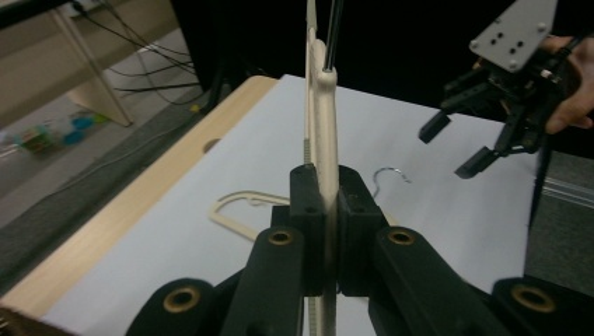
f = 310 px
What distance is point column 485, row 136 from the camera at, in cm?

51.3

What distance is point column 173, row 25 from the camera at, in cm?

164.2

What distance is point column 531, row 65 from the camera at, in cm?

27.6

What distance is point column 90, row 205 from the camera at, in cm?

130.1

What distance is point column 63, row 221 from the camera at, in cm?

125.2

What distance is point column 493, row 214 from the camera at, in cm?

41.5

